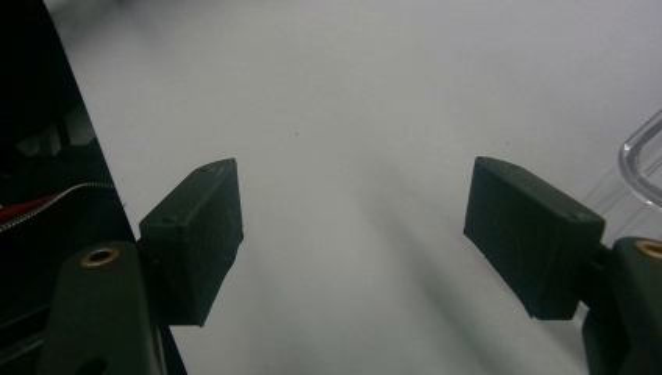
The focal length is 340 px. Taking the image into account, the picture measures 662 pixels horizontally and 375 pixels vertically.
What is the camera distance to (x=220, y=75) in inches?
9.45

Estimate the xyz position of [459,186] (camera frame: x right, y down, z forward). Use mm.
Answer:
(61, 0, 161)

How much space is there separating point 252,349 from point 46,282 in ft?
0.511

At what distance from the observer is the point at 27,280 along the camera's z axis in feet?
0.710

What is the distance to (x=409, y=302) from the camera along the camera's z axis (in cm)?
14.5

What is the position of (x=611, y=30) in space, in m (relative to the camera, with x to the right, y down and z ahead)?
(0.144, -0.080, 0.173)

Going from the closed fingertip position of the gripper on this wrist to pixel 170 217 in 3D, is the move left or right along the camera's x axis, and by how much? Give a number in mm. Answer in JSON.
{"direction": "left", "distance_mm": 43}

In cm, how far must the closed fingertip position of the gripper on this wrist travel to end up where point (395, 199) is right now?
5.9

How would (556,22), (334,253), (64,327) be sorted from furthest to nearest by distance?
(556,22) > (334,253) > (64,327)

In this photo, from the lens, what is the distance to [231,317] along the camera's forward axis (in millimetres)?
164

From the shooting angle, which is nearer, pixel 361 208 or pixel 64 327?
pixel 64 327

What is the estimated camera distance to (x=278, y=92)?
218 millimetres

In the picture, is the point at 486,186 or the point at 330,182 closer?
the point at 486,186

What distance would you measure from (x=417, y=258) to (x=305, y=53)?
153mm

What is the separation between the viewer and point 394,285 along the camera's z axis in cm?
15.0

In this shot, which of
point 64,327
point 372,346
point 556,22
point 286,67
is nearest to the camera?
point 64,327

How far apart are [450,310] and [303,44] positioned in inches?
7.35

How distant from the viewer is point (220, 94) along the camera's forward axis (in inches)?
9.15

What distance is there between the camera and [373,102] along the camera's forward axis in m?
0.195

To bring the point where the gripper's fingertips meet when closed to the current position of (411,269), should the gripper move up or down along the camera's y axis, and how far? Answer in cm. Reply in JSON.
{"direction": "down", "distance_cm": 3.0}

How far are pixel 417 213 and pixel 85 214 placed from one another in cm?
22.6

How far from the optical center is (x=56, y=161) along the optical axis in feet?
0.958

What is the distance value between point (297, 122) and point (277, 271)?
88 millimetres

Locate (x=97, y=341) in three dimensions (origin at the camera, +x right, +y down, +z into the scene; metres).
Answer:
(-0.036, 0.024, 0.052)

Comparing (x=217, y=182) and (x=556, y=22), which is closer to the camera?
(x=217, y=182)

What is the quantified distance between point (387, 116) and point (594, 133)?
0.096 meters

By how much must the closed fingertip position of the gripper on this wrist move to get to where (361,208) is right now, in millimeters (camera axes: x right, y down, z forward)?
(7, 4, 57)
